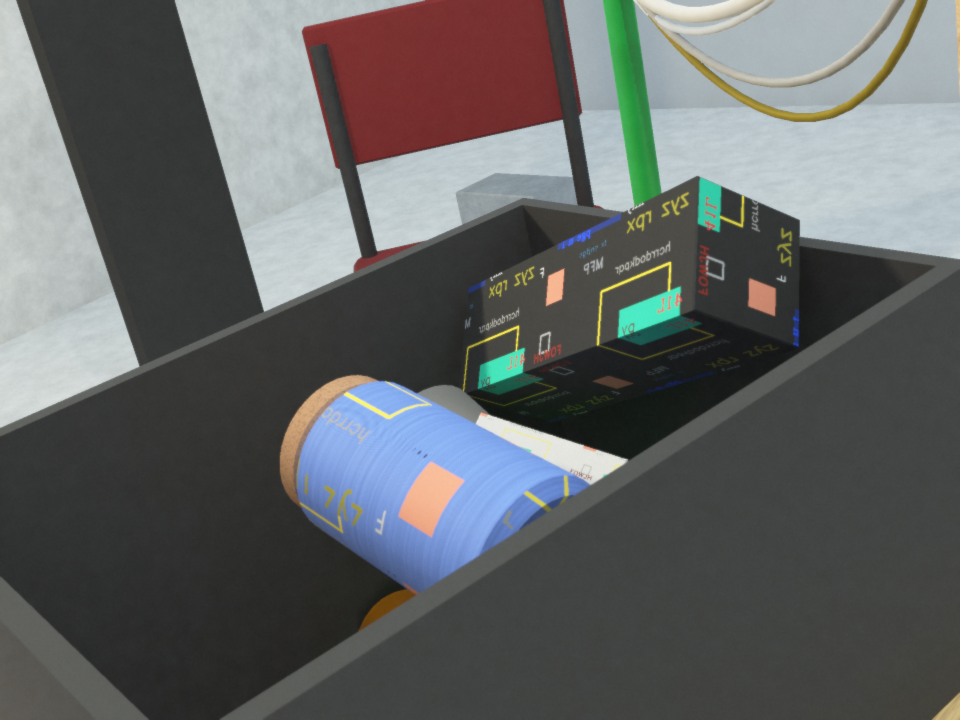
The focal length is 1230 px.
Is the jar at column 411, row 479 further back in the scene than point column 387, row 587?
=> No
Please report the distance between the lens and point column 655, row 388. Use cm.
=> 65.4 cm
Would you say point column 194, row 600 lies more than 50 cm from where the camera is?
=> Yes
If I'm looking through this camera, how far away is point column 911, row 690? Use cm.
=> 58.0 cm
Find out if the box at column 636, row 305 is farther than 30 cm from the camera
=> Yes
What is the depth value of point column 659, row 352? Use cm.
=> 60.0 cm
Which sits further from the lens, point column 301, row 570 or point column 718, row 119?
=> Point column 718, row 119
